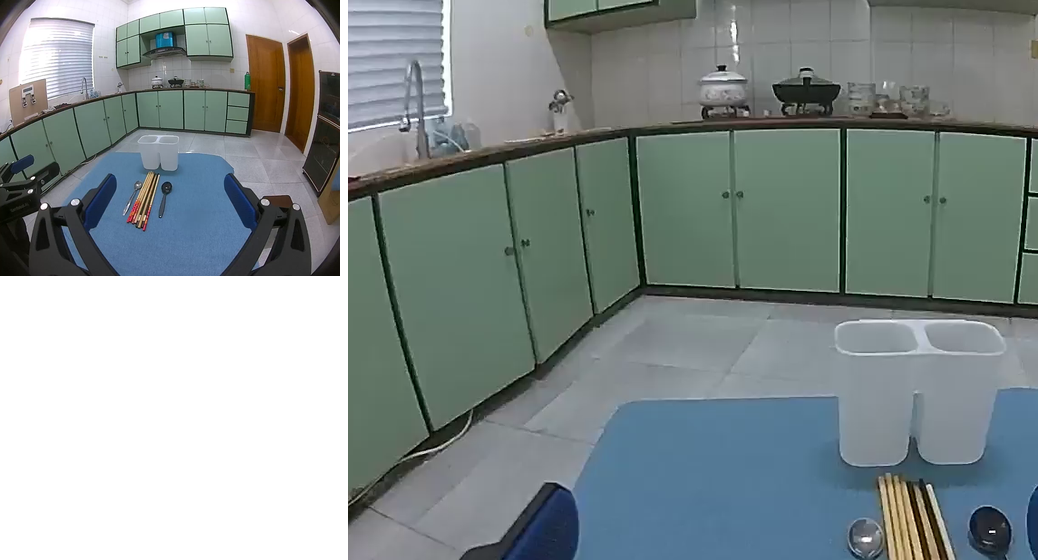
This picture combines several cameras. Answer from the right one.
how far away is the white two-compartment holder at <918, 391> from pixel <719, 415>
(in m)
0.23
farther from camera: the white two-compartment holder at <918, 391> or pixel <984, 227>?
pixel <984, 227>
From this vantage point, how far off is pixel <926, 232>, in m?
2.01
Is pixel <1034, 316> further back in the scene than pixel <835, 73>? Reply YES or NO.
NO
